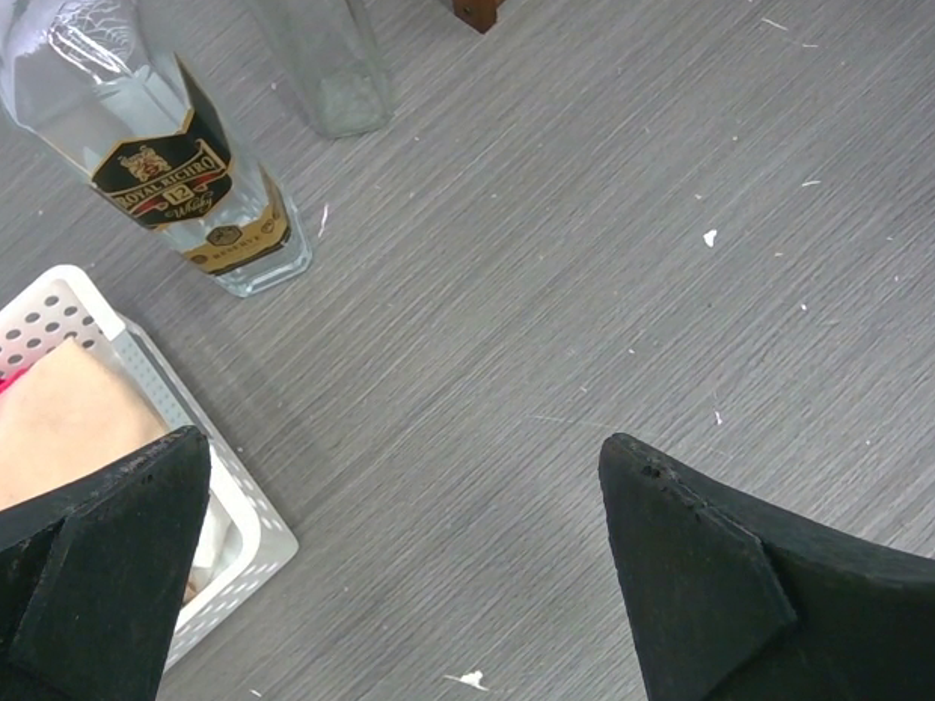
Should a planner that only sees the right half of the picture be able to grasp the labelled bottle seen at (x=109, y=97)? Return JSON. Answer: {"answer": "no"}
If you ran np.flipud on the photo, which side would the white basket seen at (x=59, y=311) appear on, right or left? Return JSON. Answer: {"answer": "left"}
